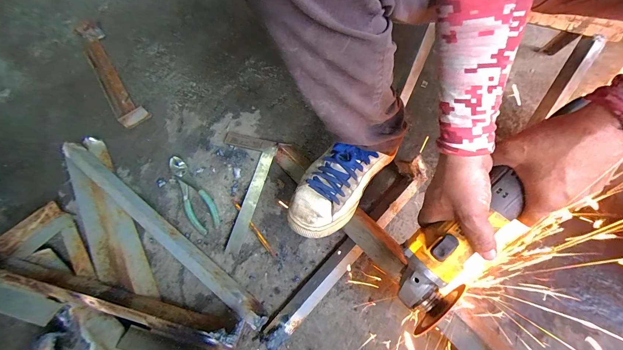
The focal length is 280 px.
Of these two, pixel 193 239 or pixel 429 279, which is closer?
pixel 429 279

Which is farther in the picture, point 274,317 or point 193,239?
point 193,239

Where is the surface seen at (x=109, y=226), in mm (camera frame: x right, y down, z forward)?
(-389, 100, 536)

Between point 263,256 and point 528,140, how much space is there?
1.379ft

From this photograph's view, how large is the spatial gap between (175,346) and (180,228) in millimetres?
211

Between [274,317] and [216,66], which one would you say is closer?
[274,317]

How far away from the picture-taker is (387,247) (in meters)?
0.442

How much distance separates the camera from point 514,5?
9.19 inches

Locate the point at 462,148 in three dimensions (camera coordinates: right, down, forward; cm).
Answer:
(15.2, -2.7, 28.3)

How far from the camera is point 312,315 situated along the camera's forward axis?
45.5 centimetres

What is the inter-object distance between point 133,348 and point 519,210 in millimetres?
552

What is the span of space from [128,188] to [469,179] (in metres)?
0.639

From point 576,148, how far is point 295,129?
1.559ft

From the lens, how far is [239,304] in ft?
1.496

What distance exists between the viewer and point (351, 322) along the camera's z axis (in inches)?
17.47

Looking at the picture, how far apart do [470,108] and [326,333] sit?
1.248 ft

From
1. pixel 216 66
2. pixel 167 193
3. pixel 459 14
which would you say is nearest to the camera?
pixel 459 14

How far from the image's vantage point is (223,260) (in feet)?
1.670

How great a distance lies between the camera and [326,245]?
1.648ft

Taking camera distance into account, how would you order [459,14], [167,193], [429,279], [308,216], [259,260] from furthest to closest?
[167,193] > [259,260] > [308,216] > [429,279] > [459,14]

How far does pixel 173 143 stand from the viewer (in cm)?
65.5

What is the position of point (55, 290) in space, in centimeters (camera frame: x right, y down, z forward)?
(-40.8, 18.4, 44.1)

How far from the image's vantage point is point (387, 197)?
0.526m
